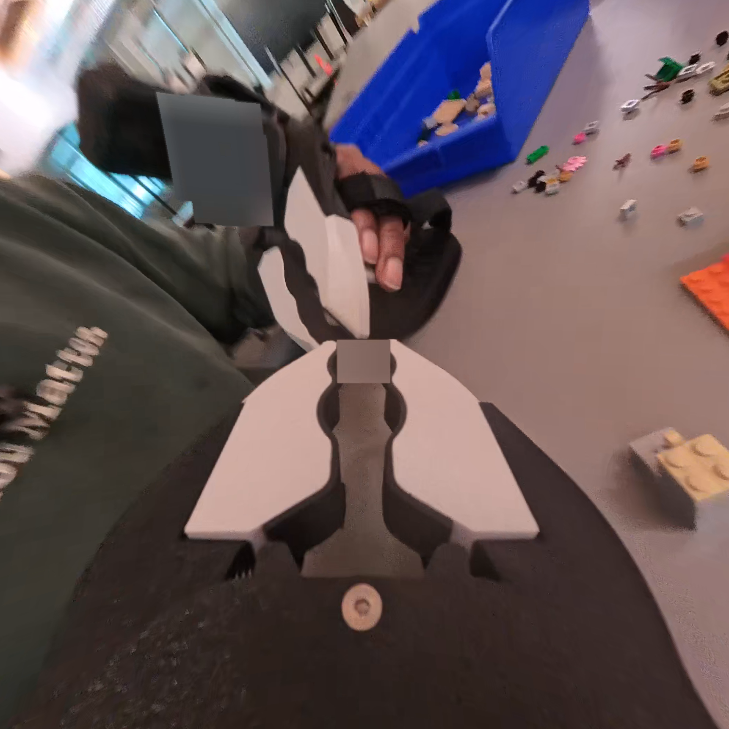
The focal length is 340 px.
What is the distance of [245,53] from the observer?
444.6cm

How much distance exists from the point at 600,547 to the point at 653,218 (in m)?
0.23

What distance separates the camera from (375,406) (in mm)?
257

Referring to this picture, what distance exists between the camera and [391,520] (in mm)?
75

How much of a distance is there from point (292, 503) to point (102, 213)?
1.277 feet

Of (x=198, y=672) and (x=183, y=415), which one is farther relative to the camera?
(x=183, y=415)

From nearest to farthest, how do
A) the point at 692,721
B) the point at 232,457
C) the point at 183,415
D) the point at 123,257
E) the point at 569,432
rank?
the point at 692,721 < the point at 232,457 < the point at 569,432 < the point at 183,415 < the point at 123,257

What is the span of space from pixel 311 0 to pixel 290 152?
5390 mm

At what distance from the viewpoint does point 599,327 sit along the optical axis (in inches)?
7.38

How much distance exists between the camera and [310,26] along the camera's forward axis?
4.00 meters

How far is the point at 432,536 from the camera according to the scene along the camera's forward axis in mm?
68

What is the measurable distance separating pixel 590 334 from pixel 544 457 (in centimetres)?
14.2

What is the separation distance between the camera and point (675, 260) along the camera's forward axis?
18.3 centimetres

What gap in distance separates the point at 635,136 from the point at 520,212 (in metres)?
0.09

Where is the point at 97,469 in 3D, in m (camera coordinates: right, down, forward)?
(-0.155, 0.062, 0.197)

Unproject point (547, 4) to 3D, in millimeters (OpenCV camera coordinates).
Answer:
(167, -327, 317)

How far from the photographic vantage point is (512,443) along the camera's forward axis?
82 millimetres

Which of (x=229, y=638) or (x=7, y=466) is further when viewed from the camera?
(x=7, y=466)

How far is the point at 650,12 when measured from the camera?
33.2 centimetres

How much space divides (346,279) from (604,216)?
193 mm

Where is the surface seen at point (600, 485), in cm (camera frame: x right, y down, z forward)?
(10.2, 5.3, 14.7)

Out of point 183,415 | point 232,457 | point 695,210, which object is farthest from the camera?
point 183,415

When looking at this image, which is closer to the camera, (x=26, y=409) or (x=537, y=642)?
(x=537, y=642)
